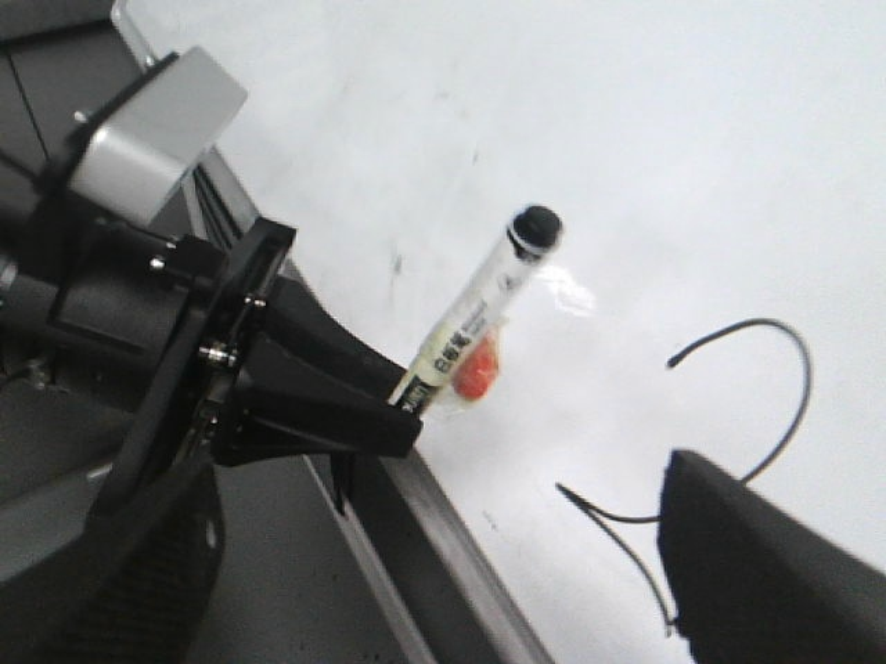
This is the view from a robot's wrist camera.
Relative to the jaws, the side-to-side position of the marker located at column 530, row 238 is 0.024 m to the right.
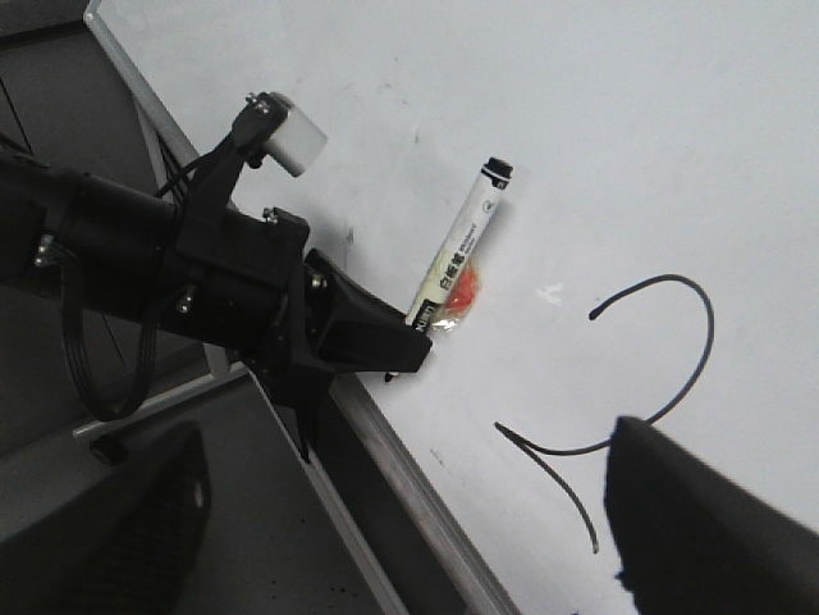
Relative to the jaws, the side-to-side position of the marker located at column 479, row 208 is 0.035 m to the right.
